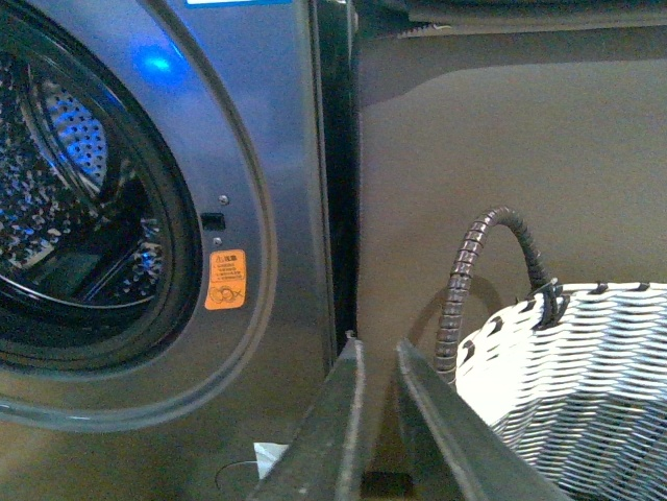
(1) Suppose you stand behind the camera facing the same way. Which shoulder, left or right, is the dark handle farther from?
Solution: left
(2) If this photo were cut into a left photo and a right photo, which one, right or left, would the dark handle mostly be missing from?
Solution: left
